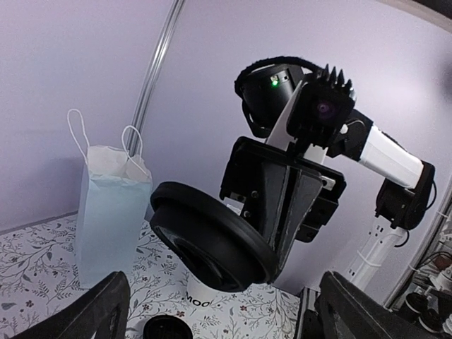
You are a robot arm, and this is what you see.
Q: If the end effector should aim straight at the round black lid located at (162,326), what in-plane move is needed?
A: 11.5 centimeters to the left, 34.3 centimeters down
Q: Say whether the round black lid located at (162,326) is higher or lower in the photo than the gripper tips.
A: Lower
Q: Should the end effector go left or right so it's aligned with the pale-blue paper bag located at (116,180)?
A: Left
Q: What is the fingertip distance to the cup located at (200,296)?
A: 43.5 centimeters
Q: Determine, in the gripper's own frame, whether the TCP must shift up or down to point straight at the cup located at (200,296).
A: Down
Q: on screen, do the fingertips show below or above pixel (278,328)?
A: Above
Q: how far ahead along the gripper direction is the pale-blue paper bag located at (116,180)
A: 26.5 centimeters
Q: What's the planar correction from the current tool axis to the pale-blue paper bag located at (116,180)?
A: 18.0 centimeters to the left, 9.5 centimeters down
